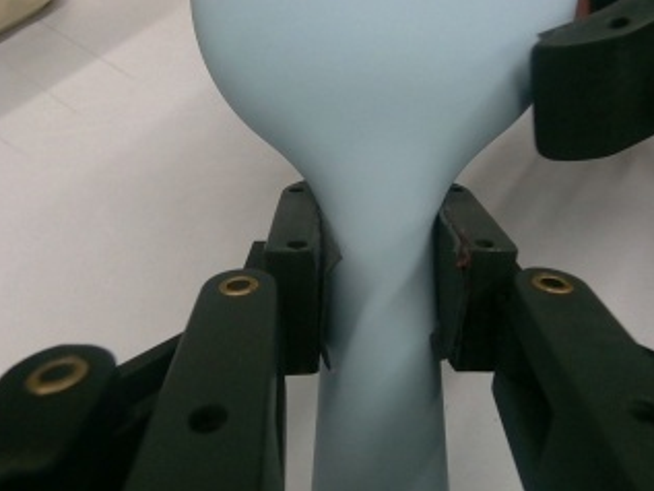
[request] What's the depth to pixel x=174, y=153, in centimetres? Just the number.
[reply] 20.1
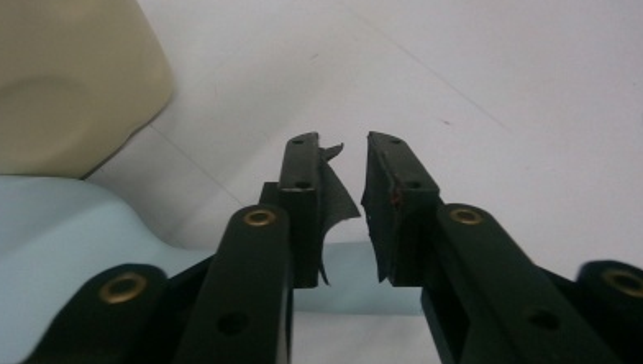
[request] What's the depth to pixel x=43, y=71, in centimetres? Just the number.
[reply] 10.6
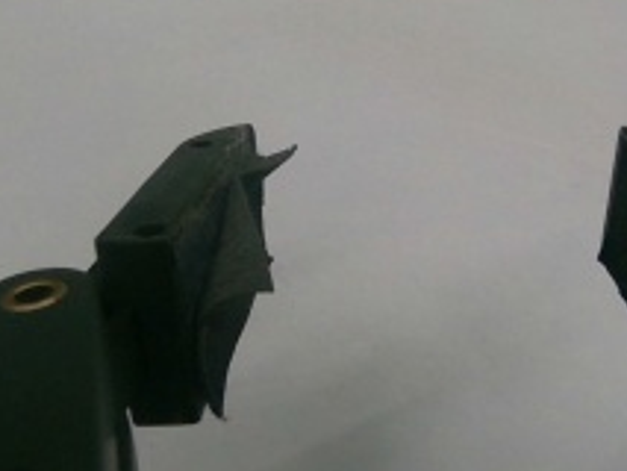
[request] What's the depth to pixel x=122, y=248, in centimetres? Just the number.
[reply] 7.8
